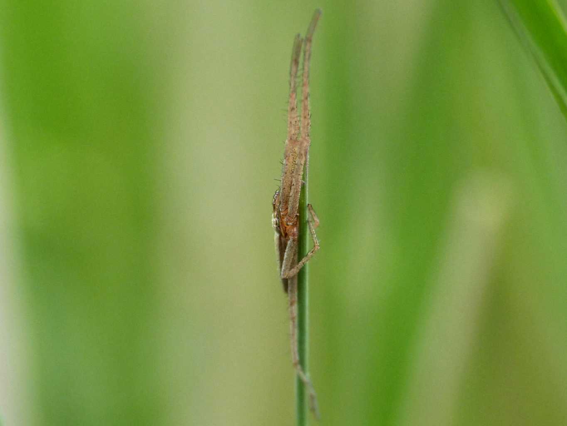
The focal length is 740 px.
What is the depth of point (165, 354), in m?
0.06
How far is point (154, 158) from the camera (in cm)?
6.2
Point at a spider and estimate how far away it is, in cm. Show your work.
Position in the image: (291, 196)
Edge pixels: (317, 12), (317, 417)
Size in pixels = 417 - 12 = 405 px
Actual size ~ 3.0 cm
Distance from the camera = focal length * actual size / size in pixels = 740 * 3.0 / 405 = 5.5 cm
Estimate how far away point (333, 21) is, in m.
0.05
